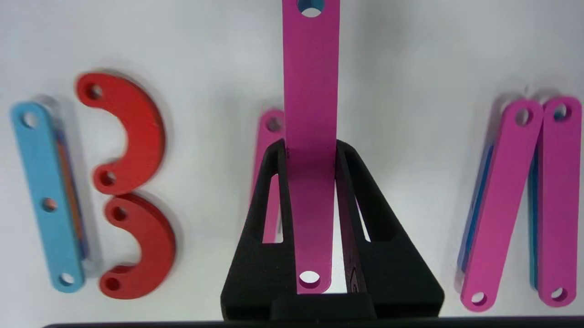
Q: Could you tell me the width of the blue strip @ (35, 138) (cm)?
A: 2.2 centimetres
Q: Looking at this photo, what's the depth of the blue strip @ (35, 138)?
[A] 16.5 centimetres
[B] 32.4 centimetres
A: A
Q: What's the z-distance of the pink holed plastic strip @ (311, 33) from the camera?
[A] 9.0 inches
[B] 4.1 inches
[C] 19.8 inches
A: B
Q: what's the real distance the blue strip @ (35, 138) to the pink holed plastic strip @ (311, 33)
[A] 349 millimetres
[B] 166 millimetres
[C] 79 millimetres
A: B
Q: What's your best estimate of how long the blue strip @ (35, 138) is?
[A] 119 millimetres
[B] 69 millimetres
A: A
